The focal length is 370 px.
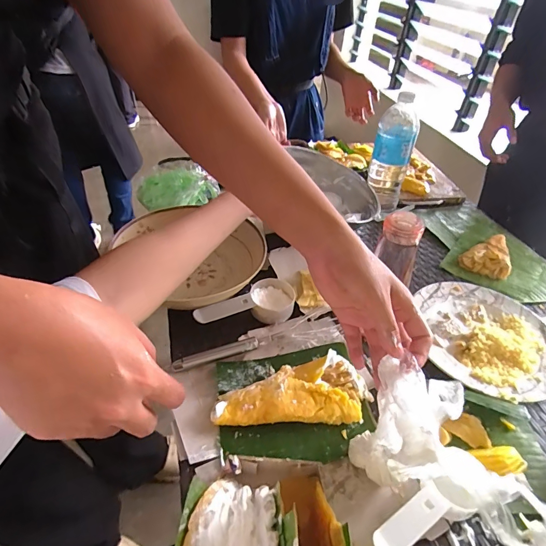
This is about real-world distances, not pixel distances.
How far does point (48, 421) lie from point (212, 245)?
0.300m

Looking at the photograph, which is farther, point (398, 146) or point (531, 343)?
point (398, 146)

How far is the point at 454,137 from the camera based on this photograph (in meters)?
1.941

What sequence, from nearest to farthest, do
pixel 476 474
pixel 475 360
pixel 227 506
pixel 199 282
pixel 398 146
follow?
pixel 476 474 < pixel 227 506 < pixel 475 360 < pixel 199 282 < pixel 398 146

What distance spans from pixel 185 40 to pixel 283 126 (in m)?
0.504

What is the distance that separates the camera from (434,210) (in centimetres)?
87.6

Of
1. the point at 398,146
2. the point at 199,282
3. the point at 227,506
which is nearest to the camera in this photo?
the point at 227,506

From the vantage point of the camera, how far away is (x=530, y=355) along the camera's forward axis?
534 mm

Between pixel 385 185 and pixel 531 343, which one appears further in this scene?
pixel 385 185

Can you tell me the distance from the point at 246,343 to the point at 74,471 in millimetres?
657

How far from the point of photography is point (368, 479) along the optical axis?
16.09 inches

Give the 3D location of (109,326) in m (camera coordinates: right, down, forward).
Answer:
(-0.098, 0.032, 0.223)

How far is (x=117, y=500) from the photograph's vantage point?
1.018 metres

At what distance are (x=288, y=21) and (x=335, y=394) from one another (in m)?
1.089

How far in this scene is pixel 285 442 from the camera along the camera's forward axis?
1.418ft

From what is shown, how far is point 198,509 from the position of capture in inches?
12.47

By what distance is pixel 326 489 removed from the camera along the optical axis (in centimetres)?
39.8

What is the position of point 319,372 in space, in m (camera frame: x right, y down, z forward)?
(0.060, 0.128, 0.477)

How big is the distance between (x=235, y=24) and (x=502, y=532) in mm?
1317

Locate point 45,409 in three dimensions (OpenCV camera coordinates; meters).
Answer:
(-0.125, 0.075, 0.203)

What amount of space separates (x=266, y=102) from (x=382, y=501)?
0.735 meters

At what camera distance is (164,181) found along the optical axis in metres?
0.799
